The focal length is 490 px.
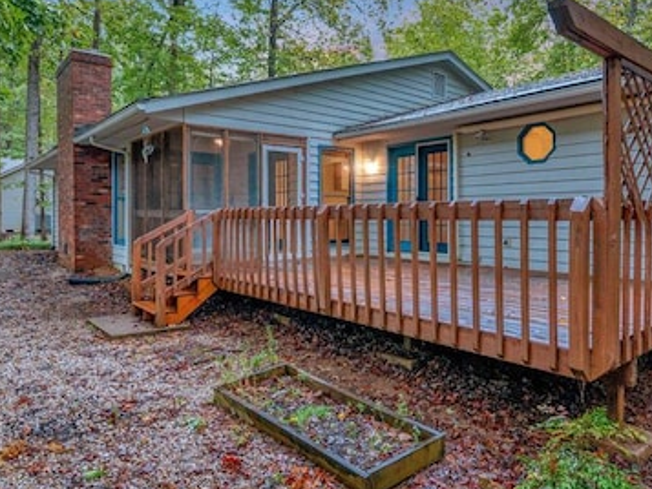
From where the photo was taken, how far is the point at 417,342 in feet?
15.9

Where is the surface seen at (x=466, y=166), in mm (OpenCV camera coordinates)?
(2251, -1224, 7559)

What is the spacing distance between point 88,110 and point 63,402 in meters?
7.95

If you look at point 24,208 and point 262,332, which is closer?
point 262,332

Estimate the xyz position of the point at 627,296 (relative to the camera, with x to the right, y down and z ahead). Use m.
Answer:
(2.02, 0.35, 3.09)

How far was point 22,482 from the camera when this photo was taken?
2836 millimetres

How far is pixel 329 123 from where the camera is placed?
916 centimetres

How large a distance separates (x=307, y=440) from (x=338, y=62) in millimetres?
17388

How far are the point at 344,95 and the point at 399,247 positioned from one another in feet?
20.3

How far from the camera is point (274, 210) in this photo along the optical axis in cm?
536

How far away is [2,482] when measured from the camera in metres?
2.84

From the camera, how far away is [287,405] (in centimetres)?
361

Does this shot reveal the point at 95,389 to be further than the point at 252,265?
No

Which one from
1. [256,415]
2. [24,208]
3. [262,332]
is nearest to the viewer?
[256,415]

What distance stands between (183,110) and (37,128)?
8.69 metres

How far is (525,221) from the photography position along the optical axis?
2.98 meters

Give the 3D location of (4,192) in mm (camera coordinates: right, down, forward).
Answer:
(-16513, -2694, 27205)

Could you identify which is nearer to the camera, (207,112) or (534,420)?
(534,420)

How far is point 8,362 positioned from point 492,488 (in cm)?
449

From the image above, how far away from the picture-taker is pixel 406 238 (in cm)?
920

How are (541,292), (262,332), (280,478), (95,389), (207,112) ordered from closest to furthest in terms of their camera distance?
(280,478)
(95,389)
(541,292)
(262,332)
(207,112)

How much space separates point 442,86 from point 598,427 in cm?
966

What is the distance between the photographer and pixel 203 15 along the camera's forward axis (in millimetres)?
17267
